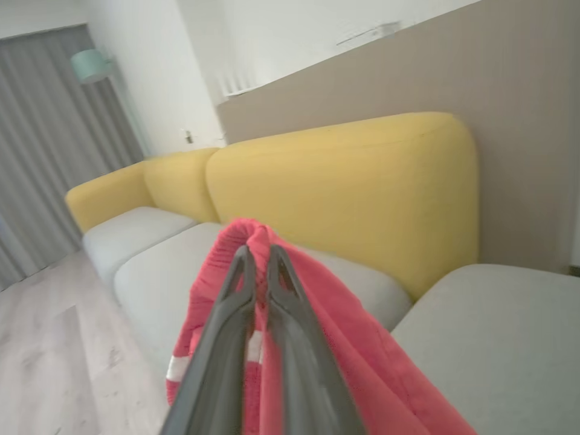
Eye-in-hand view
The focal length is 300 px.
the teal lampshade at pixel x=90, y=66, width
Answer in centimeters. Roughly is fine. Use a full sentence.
The teal lampshade at pixel x=90, y=66 measures 31 cm across.
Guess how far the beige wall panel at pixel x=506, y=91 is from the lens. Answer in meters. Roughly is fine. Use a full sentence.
Along the camera's viewing axis, the beige wall panel at pixel x=506, y=91 is 0.68 m out.
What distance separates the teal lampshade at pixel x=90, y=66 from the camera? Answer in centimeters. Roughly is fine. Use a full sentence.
The range from the camera to the teal lampshade at pixel x=90, y=66 is 249 cm.
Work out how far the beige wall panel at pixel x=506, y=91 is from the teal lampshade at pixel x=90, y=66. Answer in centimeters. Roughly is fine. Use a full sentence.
distance from the beige wall panel at pixel x=506, y=91 to the teal lampshade at pixel x=90, y=66 is roughly 294 cm
